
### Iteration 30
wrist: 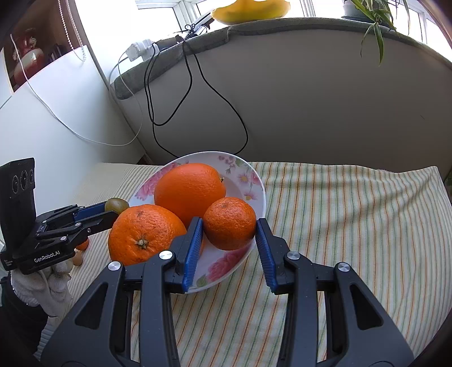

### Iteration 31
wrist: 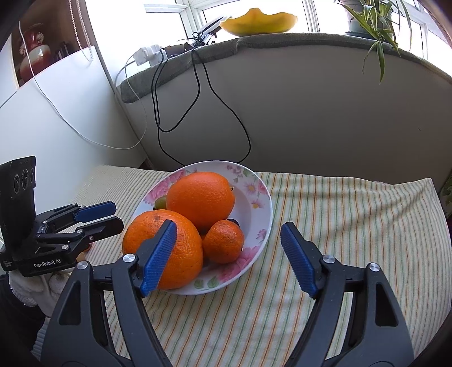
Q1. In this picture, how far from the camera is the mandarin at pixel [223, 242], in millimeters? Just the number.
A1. 136

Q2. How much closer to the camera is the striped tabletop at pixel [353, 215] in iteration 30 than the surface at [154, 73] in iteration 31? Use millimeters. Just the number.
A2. 225

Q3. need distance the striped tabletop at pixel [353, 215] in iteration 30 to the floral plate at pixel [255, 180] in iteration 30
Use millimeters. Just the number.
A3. 112

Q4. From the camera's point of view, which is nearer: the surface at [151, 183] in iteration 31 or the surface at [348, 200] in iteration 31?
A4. surface at [348, 200] in iteration 31

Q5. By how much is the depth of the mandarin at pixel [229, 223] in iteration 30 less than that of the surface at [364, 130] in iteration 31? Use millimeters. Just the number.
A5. 197

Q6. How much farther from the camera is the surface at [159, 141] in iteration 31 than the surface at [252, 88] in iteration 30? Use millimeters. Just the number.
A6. 220

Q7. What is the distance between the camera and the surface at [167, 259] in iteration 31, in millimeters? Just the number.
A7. 90

